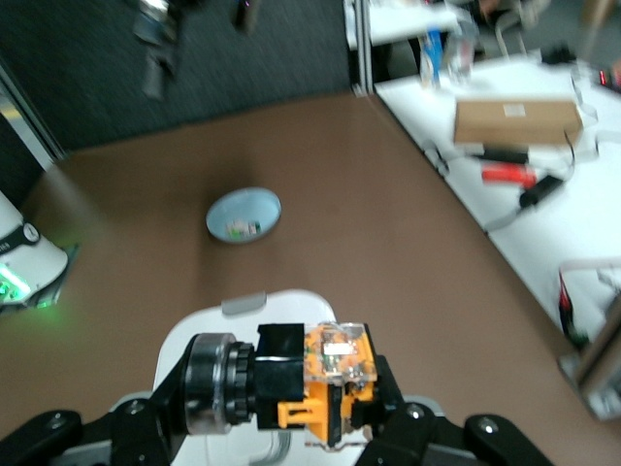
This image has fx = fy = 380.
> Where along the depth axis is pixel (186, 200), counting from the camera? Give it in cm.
About 103.0 centimeters.
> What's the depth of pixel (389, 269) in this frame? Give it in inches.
The camera is 29.2 inches from pixel (389, 269).
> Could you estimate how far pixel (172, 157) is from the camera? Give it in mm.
Roughly 1230 millimeters.
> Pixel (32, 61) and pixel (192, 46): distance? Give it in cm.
approx 51.5 centimeters
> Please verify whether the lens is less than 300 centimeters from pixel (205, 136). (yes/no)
Yes
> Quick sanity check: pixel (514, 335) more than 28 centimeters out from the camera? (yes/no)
Yes
